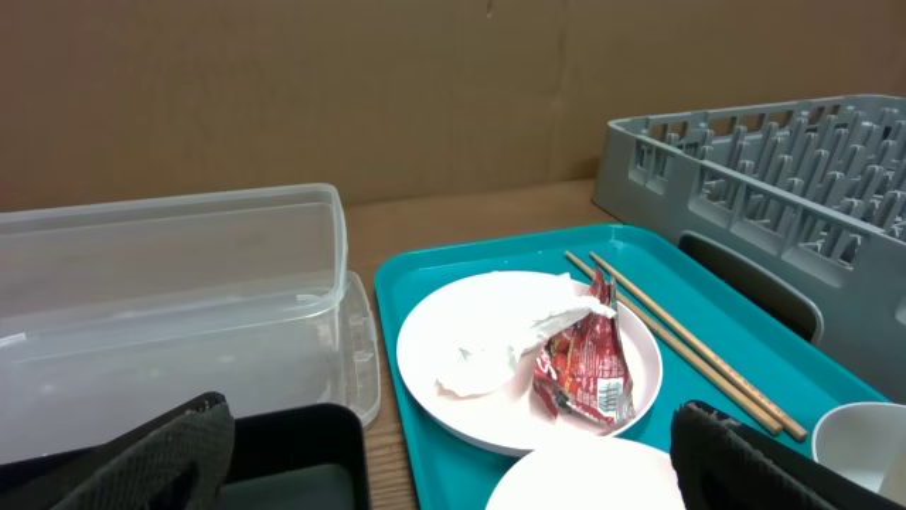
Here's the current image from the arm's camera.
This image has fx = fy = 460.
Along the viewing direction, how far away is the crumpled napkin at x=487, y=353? 286 mm
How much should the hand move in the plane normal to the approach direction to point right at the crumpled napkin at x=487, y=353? Right 21 mm, down 108 mm
